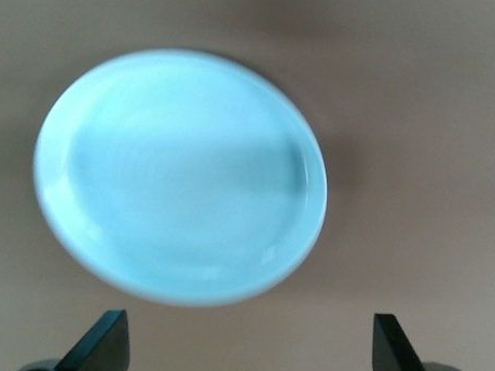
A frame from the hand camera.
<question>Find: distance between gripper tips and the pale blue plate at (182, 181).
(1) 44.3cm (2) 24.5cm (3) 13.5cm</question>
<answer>(3)</answer>
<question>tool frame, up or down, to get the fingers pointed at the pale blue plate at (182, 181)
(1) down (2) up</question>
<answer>(2)</answer>
